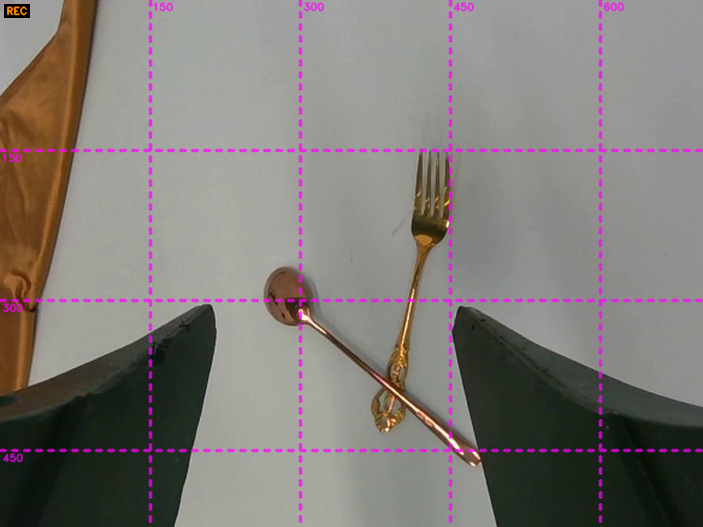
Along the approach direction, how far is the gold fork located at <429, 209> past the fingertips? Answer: 15.8 centimetres
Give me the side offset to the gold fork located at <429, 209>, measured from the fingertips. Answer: right 6.6 centimetres
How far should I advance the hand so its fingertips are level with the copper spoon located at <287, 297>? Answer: 13.5 centimetres
